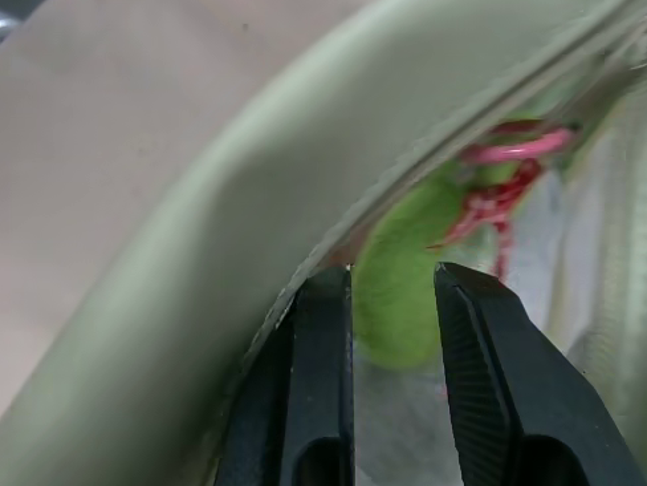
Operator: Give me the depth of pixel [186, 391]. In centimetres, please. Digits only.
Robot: 7.0
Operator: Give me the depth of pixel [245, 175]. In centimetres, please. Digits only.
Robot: 6.6
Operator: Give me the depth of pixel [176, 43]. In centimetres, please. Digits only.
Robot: 22.4
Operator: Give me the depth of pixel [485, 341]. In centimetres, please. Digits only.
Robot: 6.9
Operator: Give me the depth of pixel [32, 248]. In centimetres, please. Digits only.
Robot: 18.5
